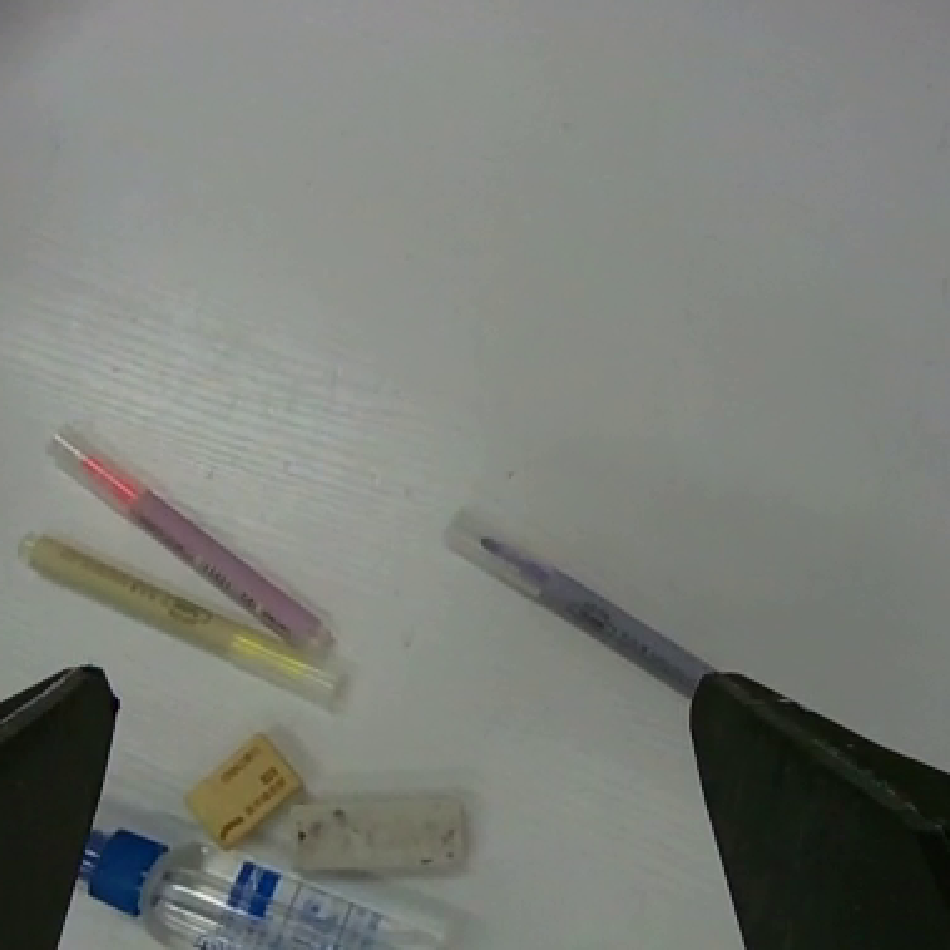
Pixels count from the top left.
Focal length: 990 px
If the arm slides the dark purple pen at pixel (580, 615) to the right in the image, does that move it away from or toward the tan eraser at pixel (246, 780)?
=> away from
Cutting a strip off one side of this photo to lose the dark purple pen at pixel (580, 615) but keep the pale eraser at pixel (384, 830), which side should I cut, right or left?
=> right
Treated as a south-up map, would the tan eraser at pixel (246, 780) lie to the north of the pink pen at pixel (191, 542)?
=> yes
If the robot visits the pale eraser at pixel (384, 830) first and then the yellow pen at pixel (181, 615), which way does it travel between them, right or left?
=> left
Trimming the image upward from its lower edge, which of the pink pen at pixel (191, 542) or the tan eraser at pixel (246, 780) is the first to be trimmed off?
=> the tan eraser
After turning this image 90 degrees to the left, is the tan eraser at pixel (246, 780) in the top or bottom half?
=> bottom
